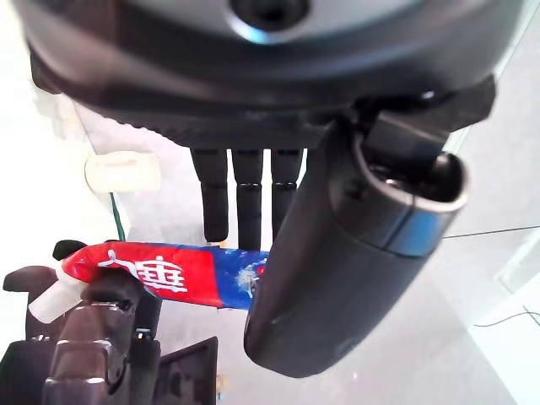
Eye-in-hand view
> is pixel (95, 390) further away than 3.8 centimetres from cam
Yes
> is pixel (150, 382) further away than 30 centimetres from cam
No
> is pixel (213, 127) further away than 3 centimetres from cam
Yes
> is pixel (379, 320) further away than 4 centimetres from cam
Yes
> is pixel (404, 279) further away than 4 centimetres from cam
Yes
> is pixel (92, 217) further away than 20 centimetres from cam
Yes
